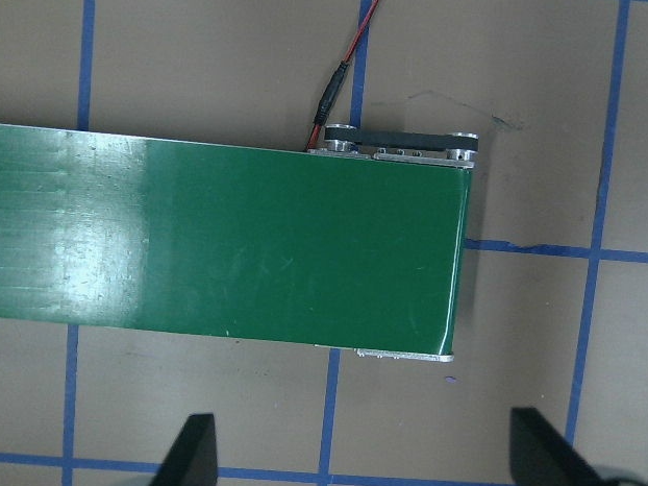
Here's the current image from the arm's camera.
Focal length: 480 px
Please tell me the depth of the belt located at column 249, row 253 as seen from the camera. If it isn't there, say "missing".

38.4 centimeters

